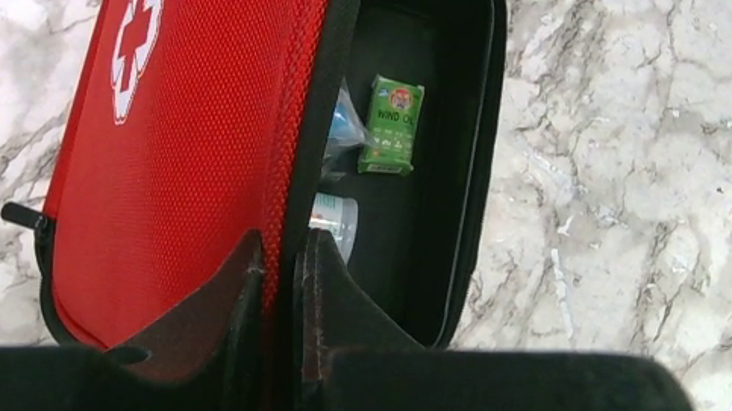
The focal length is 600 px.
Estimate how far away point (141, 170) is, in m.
0.17
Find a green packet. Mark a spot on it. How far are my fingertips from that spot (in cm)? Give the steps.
Where the fingertips would meet: at (285, 244), depth ~ 14.9 cm
Green packet: at (394, 102), depth ~ 39.3 cm
Ahead = object depth - fingertip depth = 39.3 - 14.9 = 24.4 cm
Right of the fingertips ~ 6.0 cm
Down from the fingertips ~ -6.3 cm
Distance = sqrt(ahead**2 + right**2 + down**2) = sqrt(24.4**2 + 6.0**2 + (-6.3)**2) = 25.9 cm
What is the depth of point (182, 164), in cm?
15.6
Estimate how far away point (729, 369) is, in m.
0.43
